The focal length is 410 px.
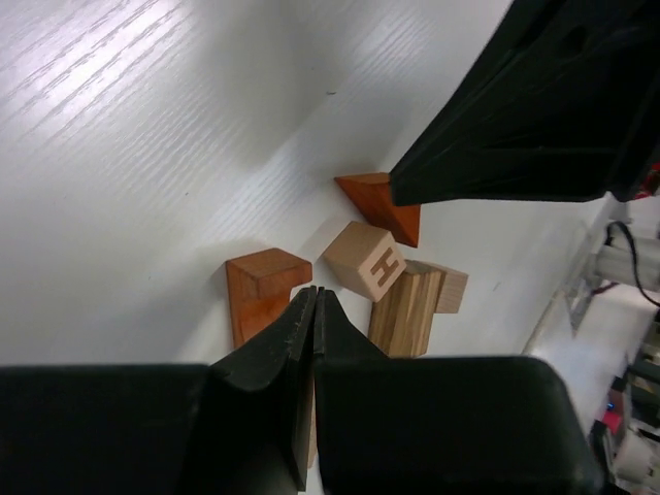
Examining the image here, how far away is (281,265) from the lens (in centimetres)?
18.2

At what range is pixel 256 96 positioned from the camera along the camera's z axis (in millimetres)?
179

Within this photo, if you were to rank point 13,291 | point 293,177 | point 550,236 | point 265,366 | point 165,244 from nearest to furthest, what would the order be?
point 265,366, point 13,291, point 165,244, point 293,177, point 550,236

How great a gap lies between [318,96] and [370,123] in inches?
1.57

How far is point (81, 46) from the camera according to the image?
134 mm

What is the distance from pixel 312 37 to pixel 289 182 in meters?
0.07

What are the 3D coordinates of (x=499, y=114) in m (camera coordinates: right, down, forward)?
(0.056, -0.045, 0.135)

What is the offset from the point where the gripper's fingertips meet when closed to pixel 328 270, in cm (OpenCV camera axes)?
(0.4, -0.5, 8.5)

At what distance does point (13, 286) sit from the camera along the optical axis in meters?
0.14

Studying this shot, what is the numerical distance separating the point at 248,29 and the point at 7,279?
0.432ft

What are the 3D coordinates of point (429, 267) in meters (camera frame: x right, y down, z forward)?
(0.063, 0.013, 0.267)

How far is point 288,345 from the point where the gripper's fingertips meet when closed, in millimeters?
58

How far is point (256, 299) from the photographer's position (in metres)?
0.17

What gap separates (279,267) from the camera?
17.9 cm

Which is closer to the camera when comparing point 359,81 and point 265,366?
point 265,366

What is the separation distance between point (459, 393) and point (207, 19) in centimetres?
17.2

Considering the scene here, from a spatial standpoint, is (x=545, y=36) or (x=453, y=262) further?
(x=453, y=262)

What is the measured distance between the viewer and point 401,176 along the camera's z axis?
6.30 inches

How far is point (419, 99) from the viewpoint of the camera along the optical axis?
0.819 feet

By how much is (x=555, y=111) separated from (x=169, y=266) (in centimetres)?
16.0

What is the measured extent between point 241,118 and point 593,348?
73.0cm

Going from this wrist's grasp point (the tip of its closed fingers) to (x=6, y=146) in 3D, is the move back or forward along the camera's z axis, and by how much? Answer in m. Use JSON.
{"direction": "back", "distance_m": 0.021}

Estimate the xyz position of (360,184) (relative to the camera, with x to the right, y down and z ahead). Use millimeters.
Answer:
(14, -33, 207)

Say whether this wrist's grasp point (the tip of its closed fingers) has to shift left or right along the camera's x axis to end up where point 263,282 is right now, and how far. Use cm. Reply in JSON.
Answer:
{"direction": "left", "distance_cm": 2.3}

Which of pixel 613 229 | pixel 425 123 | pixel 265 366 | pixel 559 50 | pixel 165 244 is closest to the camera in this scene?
pixel 265 366

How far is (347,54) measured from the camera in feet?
0.67

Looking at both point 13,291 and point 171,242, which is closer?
point 13,291
